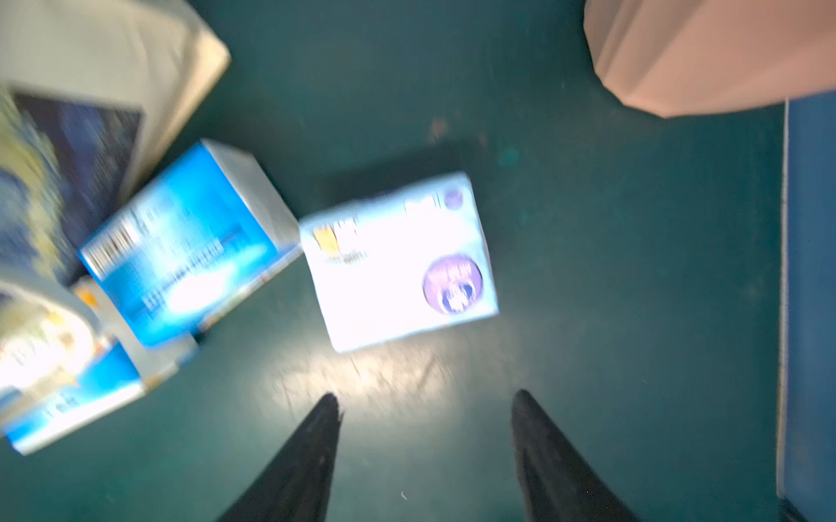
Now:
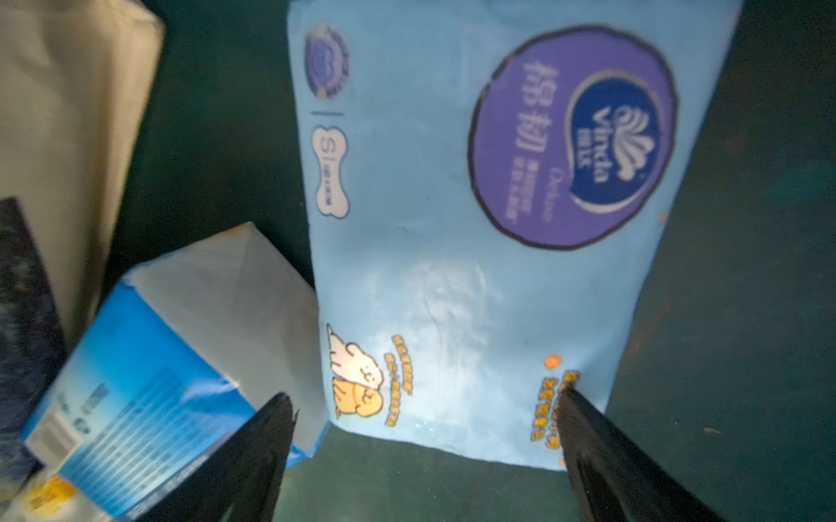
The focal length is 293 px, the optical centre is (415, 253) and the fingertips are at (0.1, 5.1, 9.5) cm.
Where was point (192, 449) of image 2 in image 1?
[213, 239]
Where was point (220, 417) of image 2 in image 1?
[236, 220]
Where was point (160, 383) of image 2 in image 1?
[208, 198]
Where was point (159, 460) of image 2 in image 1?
[187, 247]
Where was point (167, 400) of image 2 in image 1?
[210, 211]
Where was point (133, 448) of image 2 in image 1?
[173, 241]
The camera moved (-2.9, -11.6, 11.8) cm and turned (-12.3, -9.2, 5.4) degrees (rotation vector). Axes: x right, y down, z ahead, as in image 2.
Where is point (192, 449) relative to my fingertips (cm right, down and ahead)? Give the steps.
In image 1: (213, 239)
Lens distortion: small
With the camera's turn undone = (213, 239) rotated by (12.3, 9.2, -5.4) degrees = (269, 195)
Parallax in y = 195 - 449 = -254 px
Pixels from centre = 195 - 253 = -58 px
Depth = (focal length * move down - pixels from centre * move ahead) / parallax = (293 * (-11.6) - (-58) * 11.8) / (-254) = (-3398.8 - (-684.4)) / (-254) = -2714.4 / (-254) = 10.7 cm
Right of the camera ~ -8.2 cm
Down from the camera ~ 6.7 cm
From the fingertips = (right, down, depth) - fingertips = (-8.2, 6.7, 10.7) - (0.1, 5.1, 9.5) = (-8.3, 1.6, 1.2) cm
Between the fingers? no
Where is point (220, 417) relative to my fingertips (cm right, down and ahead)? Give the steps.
In image 1: (236, 220)
Lens distortion: small
With the camera's turn undone = (236, 220) rotated by (12.3, 9.2, -5.4) degrees = (285, 174)
Parallax in y = 174 - 417 = -243 px
Pixels from centre = 174 - 253 = -79 px
Depth = (focal length * move down - pixels from centre * move ahead) / parallax = (293 * (-11.6) - (-79) * 11.8) / (-243) = (-3398.8 - (-932.2)) / (-243) = -2466.6 / (-243) = 10.2 cm
Right of the camera ~ -6.8 cm
Down from the camera ~ 5.4 cm
From the fingertips = (right, down, depth) - fingertips = (-6.8, 5.4, 10.2) - (0.1, 5.1, 9.5) = (-6.9, 0.3, 0.7) cm
Between the fingers? no
